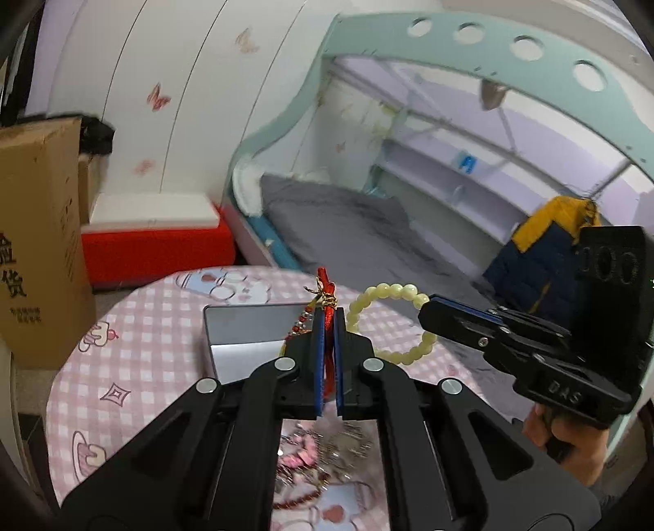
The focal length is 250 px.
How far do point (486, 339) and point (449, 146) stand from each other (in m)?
1.808

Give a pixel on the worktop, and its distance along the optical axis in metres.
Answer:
(135,355), 0.182 metres

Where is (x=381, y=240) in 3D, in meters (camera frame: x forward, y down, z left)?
(1.258, -0.058, -0.262)

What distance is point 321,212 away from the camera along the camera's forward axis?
4.136ft

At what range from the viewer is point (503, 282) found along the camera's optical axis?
3.673ft

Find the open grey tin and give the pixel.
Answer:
(245,331)

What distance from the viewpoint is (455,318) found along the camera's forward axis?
0.383ft

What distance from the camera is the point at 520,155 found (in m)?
1.172

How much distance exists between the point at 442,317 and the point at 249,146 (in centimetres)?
137.5

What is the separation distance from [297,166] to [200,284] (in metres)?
1.367

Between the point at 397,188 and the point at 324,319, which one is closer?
the point at 324,319

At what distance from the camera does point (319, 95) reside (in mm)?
1308

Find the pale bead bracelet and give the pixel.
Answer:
[393,323]

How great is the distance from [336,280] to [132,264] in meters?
0.876

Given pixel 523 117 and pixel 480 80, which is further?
pixel 523 117

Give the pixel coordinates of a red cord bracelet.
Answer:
(327, 302)

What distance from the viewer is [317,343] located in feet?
0.295

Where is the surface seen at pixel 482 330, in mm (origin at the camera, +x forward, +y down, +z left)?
(109, 40, -79)

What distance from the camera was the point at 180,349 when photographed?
0.218 metres

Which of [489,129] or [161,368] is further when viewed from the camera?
[489,129]

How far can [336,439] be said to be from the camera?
198 mm
